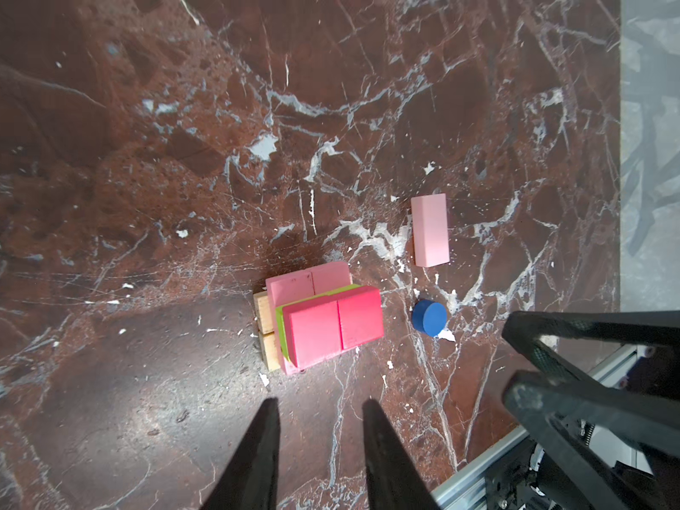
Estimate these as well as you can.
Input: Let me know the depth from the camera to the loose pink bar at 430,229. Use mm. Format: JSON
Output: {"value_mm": 262}
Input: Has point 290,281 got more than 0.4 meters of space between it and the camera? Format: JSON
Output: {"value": false}
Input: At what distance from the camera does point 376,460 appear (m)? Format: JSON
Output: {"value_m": 0.070}
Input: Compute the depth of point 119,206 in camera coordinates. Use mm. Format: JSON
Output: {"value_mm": 161}
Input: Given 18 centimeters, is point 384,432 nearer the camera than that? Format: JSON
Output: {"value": true}
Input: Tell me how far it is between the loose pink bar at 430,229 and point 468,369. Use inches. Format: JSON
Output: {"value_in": 6.4}
